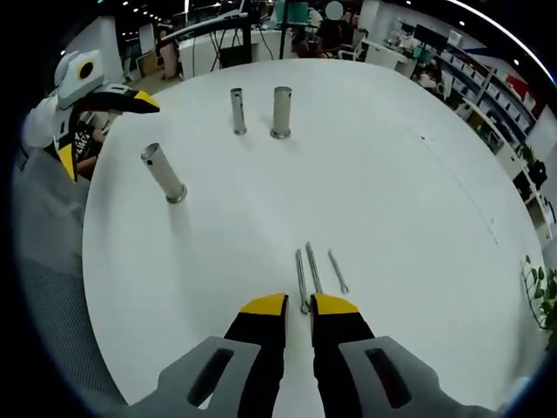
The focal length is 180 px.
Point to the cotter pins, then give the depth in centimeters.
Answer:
(313,265), 14.3 centimeters

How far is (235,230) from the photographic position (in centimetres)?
15.5

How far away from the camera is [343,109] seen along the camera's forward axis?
277mm

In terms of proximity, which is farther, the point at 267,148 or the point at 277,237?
the point at 267,148

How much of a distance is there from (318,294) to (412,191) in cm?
18.0

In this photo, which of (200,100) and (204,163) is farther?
(200,100)

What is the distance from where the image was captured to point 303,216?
0.166m

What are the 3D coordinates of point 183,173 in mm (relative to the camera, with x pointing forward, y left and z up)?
(184, 121, 46)

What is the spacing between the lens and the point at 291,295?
0.132m

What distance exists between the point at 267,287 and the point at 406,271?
0.129m

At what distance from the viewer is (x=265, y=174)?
0.617 ft

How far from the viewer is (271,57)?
1359mm

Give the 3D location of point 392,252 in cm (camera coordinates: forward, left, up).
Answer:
(15.4, -9.7, -3.7)

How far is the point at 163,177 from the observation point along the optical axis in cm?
13.4

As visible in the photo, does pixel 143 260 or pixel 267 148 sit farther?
pixel 267 148

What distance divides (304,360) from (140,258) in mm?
170

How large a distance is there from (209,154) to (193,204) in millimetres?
71

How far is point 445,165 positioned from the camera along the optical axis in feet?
0.777
